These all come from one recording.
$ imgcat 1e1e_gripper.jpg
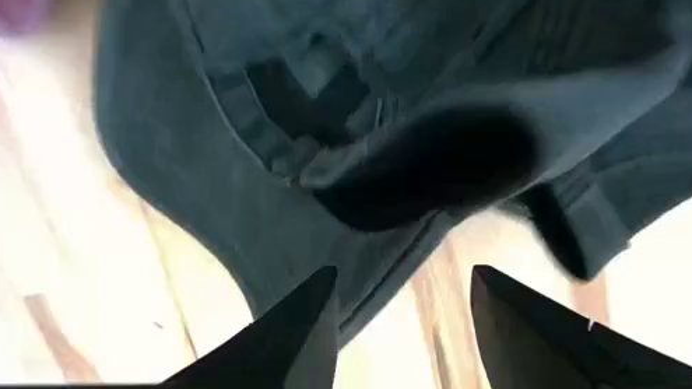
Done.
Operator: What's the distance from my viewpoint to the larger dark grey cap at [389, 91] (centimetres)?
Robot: 20.5cm.
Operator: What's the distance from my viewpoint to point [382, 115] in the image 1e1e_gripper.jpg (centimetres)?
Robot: 20.7cm.
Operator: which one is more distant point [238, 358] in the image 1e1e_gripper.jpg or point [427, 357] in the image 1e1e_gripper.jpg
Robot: Point [427, 357] in the image 1e1e_gripper.jpg.
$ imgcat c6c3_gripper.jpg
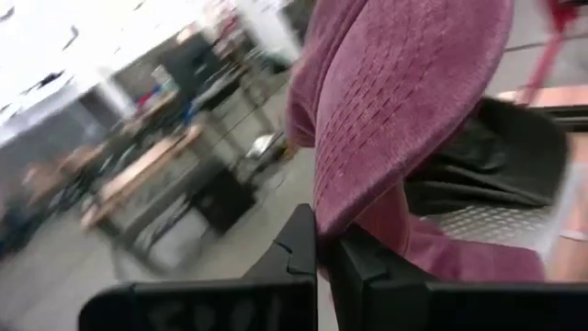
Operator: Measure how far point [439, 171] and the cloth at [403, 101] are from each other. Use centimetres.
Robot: 35.8cm.
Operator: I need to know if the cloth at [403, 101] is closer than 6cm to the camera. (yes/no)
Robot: No.
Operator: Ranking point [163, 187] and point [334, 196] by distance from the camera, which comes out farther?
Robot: Point [163, 187].
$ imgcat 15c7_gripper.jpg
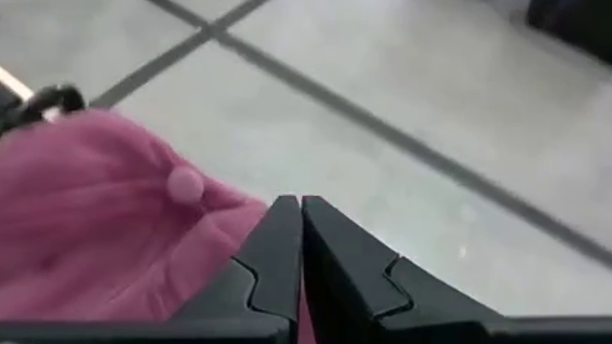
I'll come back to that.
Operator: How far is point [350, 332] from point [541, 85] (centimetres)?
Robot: 237.8cm.
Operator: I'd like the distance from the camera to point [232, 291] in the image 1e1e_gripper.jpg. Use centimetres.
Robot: 24.0cm.
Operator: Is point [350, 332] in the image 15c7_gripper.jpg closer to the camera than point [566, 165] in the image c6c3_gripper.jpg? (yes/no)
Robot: Yes.
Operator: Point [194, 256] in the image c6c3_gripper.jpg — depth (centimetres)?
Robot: 277.9cm.
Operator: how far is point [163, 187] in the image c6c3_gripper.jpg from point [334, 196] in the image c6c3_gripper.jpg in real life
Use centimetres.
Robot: 319.0cm.
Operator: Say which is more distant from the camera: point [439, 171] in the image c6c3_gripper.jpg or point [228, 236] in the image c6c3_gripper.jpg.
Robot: Point [228, 236] in the image c6c3_gripper.jpg.
